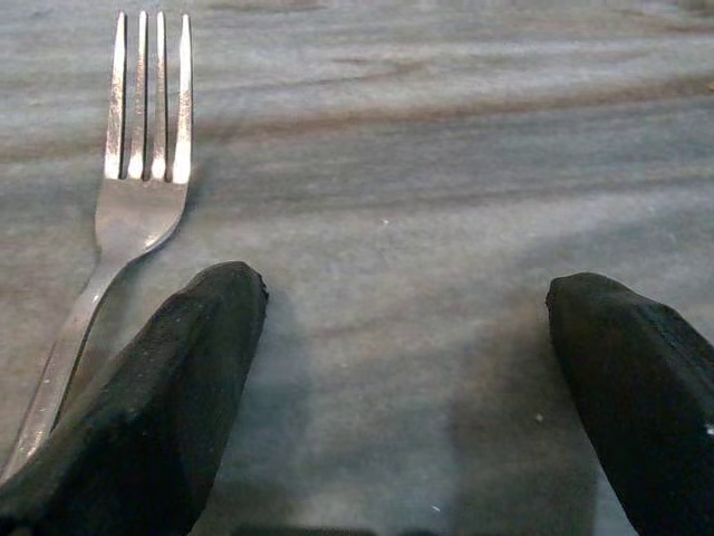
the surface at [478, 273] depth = 11 centimetres.
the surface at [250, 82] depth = 14 centimetres.
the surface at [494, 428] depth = 9 centimetres.
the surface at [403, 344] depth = 9 centimetres.
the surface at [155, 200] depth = 11 centimetres.
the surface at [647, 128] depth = 14 centimetres.
